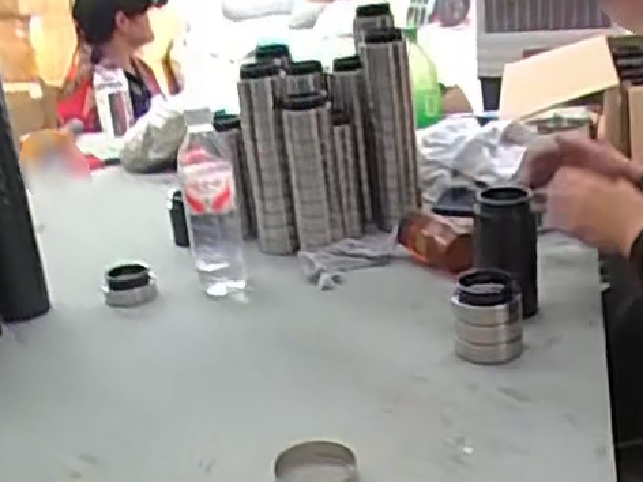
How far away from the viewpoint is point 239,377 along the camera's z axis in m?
0.87

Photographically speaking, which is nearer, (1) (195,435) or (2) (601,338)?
(1) (195,435)

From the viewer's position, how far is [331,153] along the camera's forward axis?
3.625 feet

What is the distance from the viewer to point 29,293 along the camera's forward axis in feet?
3.51

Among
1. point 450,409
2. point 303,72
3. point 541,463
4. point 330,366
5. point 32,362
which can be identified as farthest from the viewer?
point 303,72

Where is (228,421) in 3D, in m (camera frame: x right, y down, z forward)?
(-0.085, 0.164, 0.799)

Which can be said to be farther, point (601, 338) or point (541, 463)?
point (601, 338)

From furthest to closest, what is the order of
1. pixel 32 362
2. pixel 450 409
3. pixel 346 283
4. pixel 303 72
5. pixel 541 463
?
pixel 303 72 → pixel 346 283 → pixel 32 362 → pixel 450 409 → pixel 541 463

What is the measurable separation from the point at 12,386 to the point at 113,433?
15.7 cm

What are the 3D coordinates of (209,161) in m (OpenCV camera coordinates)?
(-0.136, -0.096, 1.062)

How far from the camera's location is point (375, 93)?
1163mm

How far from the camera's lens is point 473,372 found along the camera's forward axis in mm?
844

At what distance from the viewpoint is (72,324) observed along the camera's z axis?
1056mm

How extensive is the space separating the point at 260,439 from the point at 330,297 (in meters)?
0.29

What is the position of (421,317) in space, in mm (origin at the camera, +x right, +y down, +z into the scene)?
(107, 83, 954)

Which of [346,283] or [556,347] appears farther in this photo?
[346,283]

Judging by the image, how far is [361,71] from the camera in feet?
3.88

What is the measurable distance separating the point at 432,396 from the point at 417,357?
0.07m

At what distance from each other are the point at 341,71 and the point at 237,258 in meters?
0.29

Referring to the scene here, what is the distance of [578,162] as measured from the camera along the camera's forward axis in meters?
0.98

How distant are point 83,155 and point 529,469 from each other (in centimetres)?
135.3

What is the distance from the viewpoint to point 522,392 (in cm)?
81.0

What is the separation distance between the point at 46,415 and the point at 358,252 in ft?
1.44
